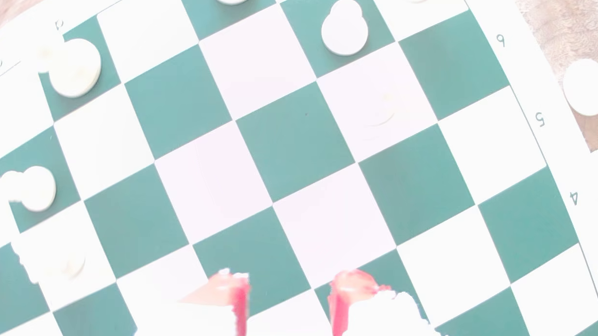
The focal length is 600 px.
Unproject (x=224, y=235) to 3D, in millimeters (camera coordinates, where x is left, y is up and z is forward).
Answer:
(31, -28, 244)

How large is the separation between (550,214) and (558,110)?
46 millimetres

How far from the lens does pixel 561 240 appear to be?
0.235 m

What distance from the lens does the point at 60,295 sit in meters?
0.247

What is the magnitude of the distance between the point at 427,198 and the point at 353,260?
1.55 inches

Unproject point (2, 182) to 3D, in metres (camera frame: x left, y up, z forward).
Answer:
(0.121, -0.006, 0.220)

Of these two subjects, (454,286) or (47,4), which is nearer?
(454,286)

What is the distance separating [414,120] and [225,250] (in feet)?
0.309

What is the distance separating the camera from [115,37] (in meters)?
0.254

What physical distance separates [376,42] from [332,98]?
0.102 feet

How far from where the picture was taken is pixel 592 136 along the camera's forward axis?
23.9 centimetres

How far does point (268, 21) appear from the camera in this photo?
250mm

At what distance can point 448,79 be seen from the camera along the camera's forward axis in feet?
0.800

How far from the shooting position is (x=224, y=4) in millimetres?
252

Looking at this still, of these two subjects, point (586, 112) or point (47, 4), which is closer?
point (586, 112)

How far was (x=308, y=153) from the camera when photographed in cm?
24.5

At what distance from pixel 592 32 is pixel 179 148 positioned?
196mm

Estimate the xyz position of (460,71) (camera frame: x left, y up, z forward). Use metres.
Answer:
(-0.069, 0.041, 0.244)

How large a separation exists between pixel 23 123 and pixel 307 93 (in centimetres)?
13.2

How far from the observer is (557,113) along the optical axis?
24.0cm
